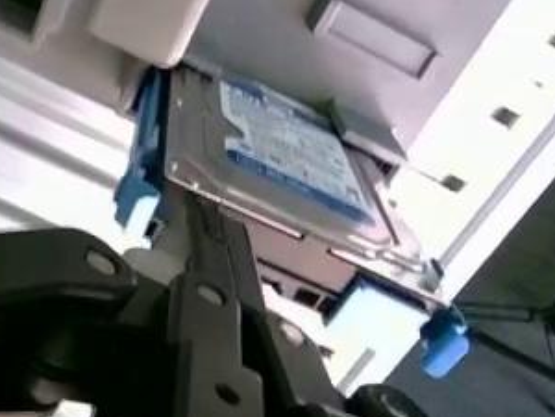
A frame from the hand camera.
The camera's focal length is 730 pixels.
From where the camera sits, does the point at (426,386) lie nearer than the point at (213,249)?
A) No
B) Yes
A) No
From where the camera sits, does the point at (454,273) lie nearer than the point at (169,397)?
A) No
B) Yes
A) No
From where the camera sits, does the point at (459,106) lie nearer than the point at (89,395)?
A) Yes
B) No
B) No
